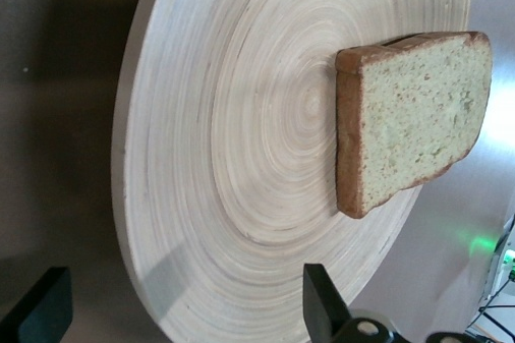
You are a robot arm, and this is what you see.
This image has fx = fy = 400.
From the wrist camera's point of view, how high or low is the bread @ (412, 94) relative to the gripper's aim? (Unit: inches)
Answer:
Up 2.9 inches
Say the depth of the bread @ (412, 94). (Unit: inches)
Answer:
Around 10.4 inches
What's the lateral misalignment of the bread @ (412, 94) relative to the jaws? (Unit: inches)
Answer:
Right 5.7 inches
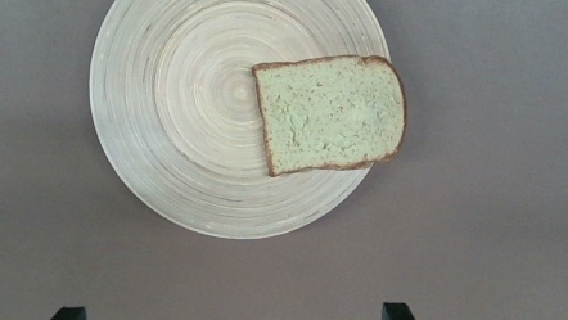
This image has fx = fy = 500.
From the wrist camera's point of view, how high or low is the plate @ (226, 4) relative to the gripper's aim? (Unit: inches)
Answer:
Up 6.1 inches
Say the depth of the bread @ (332, 111). (Unit: inches)
Answer:
Around 19.1 inches
What's the lateral misalignment of the plate @ (226, 4) relative to the jaws? (Unit: inches)
Answer:
Left 1.3 inches
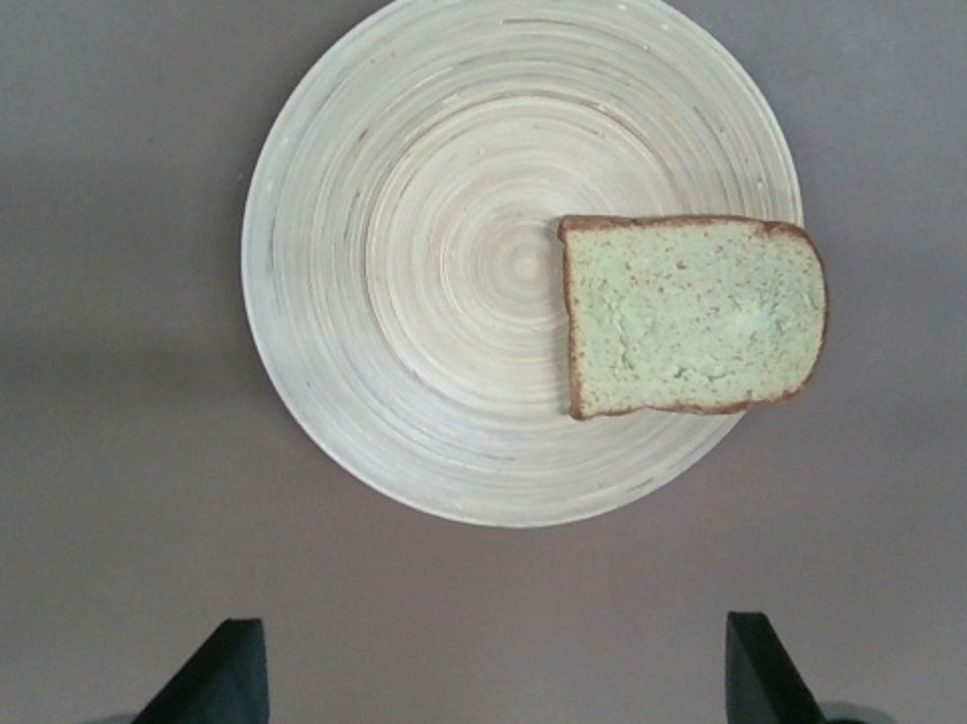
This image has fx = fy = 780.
From the wrist camera's point of view, how high or low is the bread @ (696, 312) relative to the gripper's aim? (Unit: inches)
Answer:
Up 2.0 inches
Say the depth of the bread @ (696, 312). (Unit: inches)
Answer:
Around 16.9 inches
What's the lateral misalignment of the bread @ (696, 312) relative to the jaws? (Unit: inches)
Answer:
Right 3.6 inches
